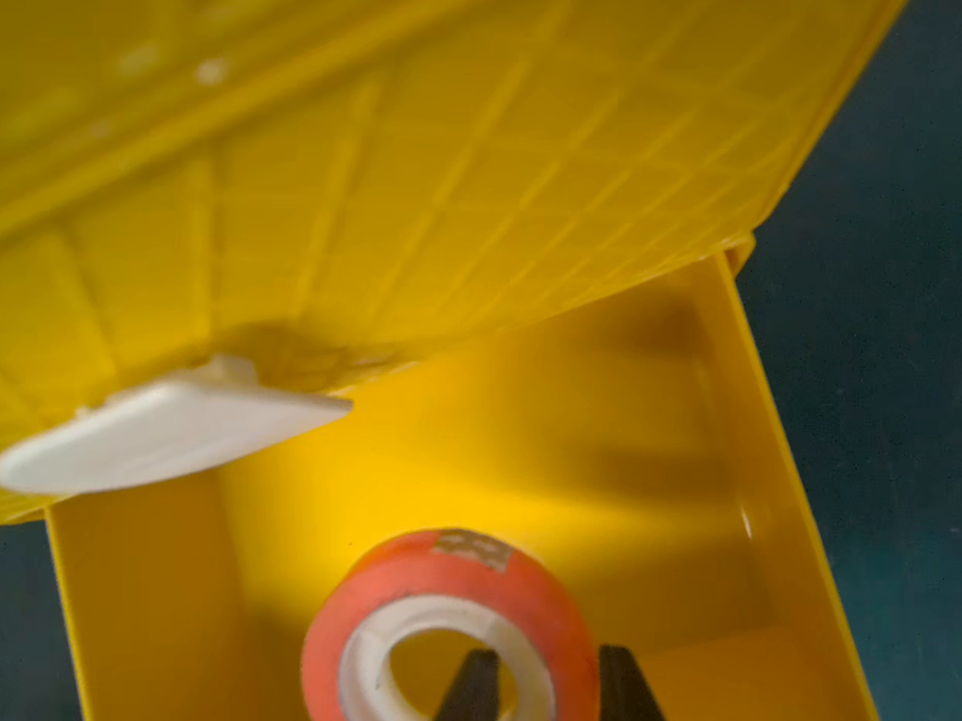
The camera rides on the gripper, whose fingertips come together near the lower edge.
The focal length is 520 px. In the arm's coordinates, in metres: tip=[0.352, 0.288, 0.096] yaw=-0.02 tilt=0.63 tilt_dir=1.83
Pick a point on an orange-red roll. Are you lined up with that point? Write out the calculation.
Orange-red roll: at (443, 581)
Spot straight below the gripper: (534, 687)
Gap right in the picture ~ -0.012 m
Gap up in the picture ~ 0.020 m
Picture right, in the arm's axes = (cos(yaw), sin(yaw)) = (cos(-0.02), sin(-0.02)) = (1.000, -0.020)
Picture up, in the arm's axes = (-sin(yaw), cos(yaw)) = (0.020, 1.000)
Move = gap right * picture right + gap up * picture up = -0.012 * (1.000, -0.020) + 0.020 * (0.020, 1.000) = (-0.012, 0.020) m
Target = tip + move = (0.352, 0.288) + (-0.012, 0.020) = (0.340, 0.308) m
Distance to move = sqrt((-0.012)**2 + 0.020**2) = 0.023 m
Lined up (within 0.02 m)? 0.023 >= 0.02, so no
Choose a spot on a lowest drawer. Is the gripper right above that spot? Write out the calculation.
Lowest drawer: at (147, 660)
Spot straight below the gripper: (534, 687)
Gap right in the picture ~ -0.120 m
Gap up in the picture ~ -0.014 m, ignoring height (the point only appears above the landing spot because of the viewpoint)
Picture right, in the arm's axes = (cos(yaw), sin(yaw)) = (cos(-0.02), sin(-0.02)) = (1.000, -0.020)
Picture up, in the arm's axes = (-sin(yaw), cos(yaw)) = (0.020, 1.000)
Move = gap right * picture right + gap up * picture up = -0.120 * (1.000, -0.020) + (-0.014) * (0.020, 1.000) = (-0.120, -0.012) m
Target = tip + move = (0.352, 0.288) + (-0.120, -0.012) = (0.232, 0.276) m
Distance to move = sqrt((-0.120)**2 + (-0.012)**2) = 0.121 m
Lined up (within 0.02 m)? 0.121 >= 0.02, so no
